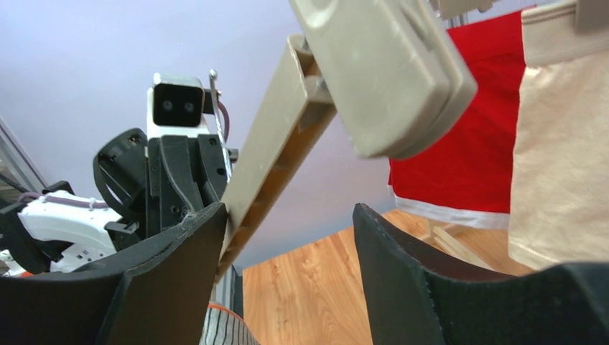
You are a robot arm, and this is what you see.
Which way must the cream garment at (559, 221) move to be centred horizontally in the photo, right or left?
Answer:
left
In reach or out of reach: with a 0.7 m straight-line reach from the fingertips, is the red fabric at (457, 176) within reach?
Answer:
yes
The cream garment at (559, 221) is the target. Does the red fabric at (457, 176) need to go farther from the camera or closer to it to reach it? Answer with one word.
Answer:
closer
